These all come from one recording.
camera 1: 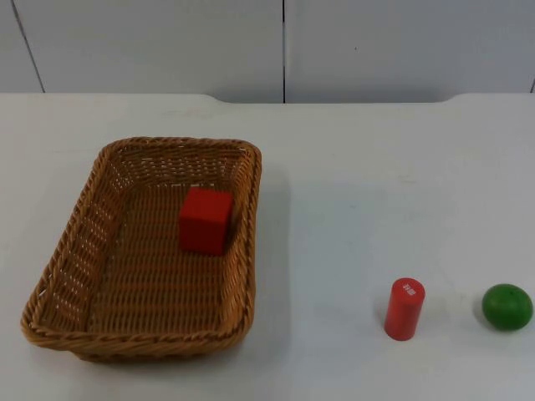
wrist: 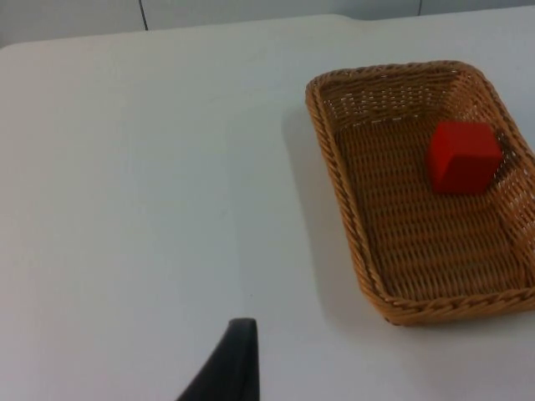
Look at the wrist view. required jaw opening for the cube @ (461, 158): 72 mm
